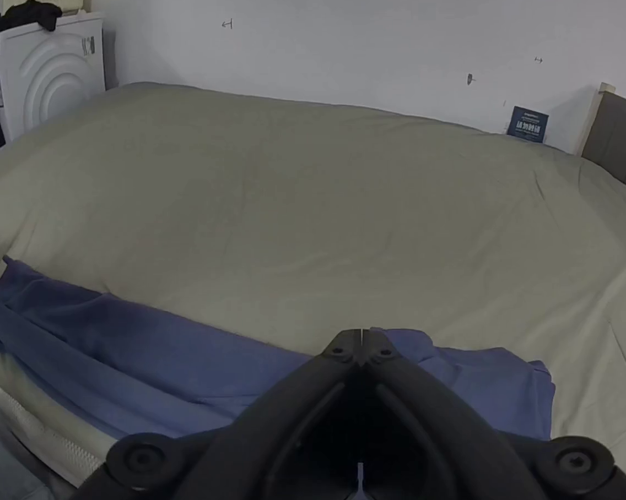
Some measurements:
Prompt: Let me know the depth of the spot at pixel (211,260). (in centimetres)
Response: 40.0 cm

Prompt: please estimate depth for the spot at pixel (398,388)
(in centimetres)
Response: 7.3 cm

Prompt: Straight-line distance, the spot at pixel (151,188) to the spot at pixel (398,388), in centimetres?
Response: 55.5 cm

Prompt: Which is nearer to the camera, would you say: the spot at pixel (344,55) or the spot at pixel (102,114)?
Response: the spot at pixel (102,114)

Prompt: Find the distance between the spot at pixel (151,188) and the camera. (in centimetres)
Response: 51.3 cm

Prompt: what's the real distance the spot at pixel (102,114) to the spot at pixel (320,198)
(in centimetres)
Response: 80.1 cm

